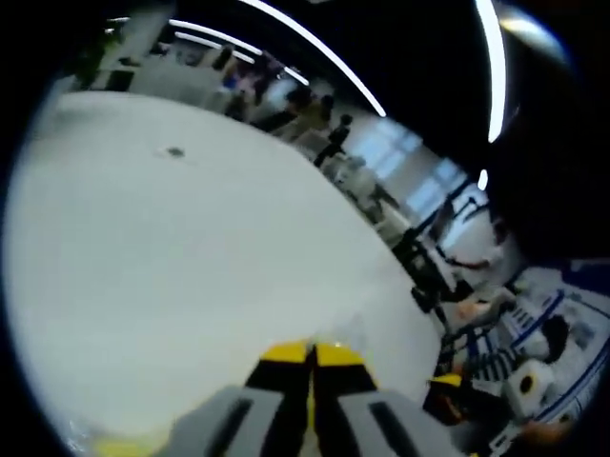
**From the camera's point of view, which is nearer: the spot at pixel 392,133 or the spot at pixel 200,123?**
The spot at pixel 200,123.

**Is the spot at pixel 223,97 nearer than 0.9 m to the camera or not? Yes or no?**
No.

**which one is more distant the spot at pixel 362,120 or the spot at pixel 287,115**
The spot at pixel 362,120.

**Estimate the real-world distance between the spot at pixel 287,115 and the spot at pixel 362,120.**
~3.91 m.

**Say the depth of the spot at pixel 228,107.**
~2.00 m.

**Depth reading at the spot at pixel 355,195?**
~4.48 m.

